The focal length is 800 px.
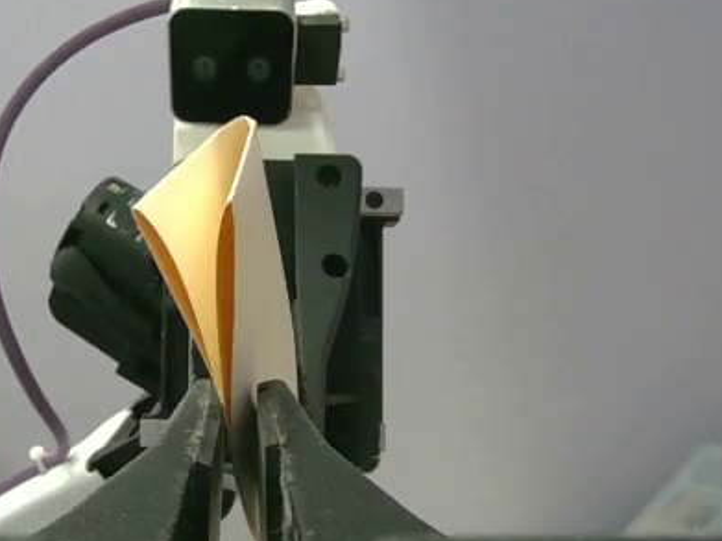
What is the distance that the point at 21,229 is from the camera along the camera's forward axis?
2.461 ft

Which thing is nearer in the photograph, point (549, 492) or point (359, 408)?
point (359, 408)

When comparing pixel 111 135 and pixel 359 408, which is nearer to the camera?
pixel 359 408

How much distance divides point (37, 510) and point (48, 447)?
1.396 feet

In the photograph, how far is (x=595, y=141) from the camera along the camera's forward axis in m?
0.790

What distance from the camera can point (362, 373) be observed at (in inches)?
10.02

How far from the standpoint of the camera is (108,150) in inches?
29.37

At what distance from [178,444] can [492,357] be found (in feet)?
2.371

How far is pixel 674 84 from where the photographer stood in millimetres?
789

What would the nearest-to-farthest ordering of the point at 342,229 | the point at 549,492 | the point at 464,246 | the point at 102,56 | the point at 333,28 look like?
the point at 342,229 < the point at 333,28 < the point at 102,56 < the point at 464,246 < the point at 549,492

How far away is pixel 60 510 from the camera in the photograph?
1.275ft

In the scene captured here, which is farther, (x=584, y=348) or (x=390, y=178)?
(x=584, y=348)

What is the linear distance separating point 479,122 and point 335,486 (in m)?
0.702

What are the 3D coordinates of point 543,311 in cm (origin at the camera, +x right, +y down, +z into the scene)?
(17.5, 4.1, 81.5)

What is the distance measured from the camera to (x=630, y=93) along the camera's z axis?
785mm

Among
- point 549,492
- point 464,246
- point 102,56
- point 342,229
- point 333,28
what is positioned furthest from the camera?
point 549,492

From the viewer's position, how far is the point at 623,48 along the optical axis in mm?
777

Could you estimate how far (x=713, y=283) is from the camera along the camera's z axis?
831 millimetres

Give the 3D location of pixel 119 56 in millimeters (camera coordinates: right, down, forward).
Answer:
(-225, -199, 731)

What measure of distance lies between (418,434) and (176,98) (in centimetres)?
60.8

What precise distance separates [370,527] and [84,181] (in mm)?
724

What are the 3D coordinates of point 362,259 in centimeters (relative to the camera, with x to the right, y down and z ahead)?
(0.0, -0.4, 27.3)

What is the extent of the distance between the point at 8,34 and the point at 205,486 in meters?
0.721
